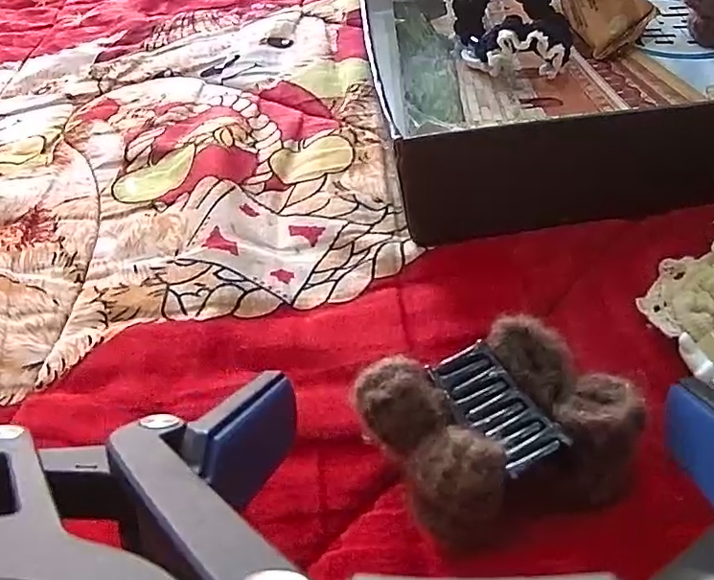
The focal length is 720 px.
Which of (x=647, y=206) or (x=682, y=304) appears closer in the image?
(x=682, y=304)

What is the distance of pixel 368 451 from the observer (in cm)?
17.2

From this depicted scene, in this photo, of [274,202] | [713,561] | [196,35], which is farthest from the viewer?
[196,35]

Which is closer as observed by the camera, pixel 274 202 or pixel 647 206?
pixel 647 206

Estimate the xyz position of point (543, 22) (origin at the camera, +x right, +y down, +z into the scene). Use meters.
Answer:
(0.080, -0.118, 0.290)

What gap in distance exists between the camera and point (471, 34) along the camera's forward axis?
31.2cm

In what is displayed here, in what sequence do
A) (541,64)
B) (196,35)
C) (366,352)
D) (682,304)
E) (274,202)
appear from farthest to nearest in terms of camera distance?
(196,35) > (541,64) > (274,202) > (366,352) > (682,304)

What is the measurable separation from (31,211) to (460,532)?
21.7cm

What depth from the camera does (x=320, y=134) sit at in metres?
0.286

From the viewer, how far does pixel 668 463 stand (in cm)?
15.4

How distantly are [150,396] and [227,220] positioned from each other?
7.1 centimetres

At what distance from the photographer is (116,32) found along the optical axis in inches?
16.02

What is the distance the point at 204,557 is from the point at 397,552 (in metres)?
0.086

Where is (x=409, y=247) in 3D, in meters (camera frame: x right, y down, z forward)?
(0.017, -0.013, 0.227)

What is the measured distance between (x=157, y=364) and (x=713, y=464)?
150 millimetres

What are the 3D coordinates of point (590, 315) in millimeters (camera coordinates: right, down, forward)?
(66, 8, 195)

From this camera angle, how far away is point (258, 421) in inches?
5.19

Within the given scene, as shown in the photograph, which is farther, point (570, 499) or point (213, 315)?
point (213, 315)

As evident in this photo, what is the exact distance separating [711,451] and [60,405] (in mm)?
170

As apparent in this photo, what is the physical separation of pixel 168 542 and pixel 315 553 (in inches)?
3.16

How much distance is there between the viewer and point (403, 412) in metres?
0.147

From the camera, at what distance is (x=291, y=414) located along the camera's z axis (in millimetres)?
145

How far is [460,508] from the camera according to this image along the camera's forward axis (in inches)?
5.35
